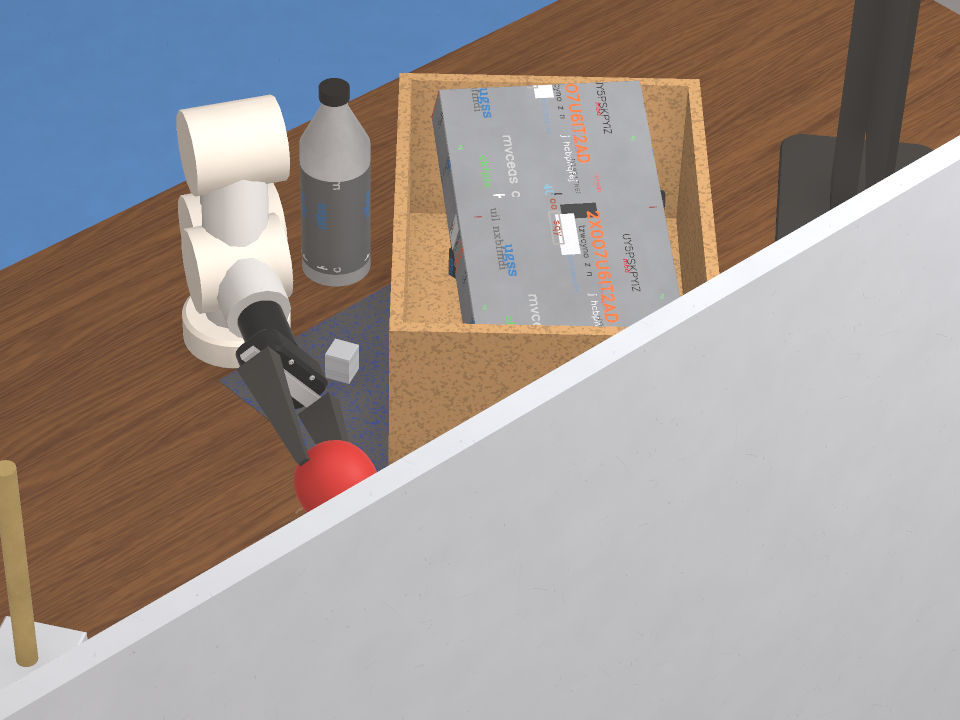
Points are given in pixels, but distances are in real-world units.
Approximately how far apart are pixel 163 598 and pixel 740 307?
0.490 metres

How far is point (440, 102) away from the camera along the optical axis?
8.673ft

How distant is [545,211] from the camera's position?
2.609m

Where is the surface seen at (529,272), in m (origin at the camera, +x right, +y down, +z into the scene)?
(0.046, -0.082, 2.578)

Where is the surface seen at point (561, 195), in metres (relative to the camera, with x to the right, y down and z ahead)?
(0.077, -0.156, 2.619)

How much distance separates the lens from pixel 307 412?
8.215 feet

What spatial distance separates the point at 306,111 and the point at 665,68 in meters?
1.375

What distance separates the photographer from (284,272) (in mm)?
2551

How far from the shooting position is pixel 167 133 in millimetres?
4307

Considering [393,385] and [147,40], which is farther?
[147,40]

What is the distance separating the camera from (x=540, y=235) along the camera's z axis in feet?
8.520

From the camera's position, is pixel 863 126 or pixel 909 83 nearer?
pixel 863 126

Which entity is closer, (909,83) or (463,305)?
(463,305)

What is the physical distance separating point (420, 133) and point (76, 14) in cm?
189.2

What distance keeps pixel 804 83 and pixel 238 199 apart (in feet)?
2.643

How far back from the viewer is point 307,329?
8.916ft

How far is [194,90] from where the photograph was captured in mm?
4396
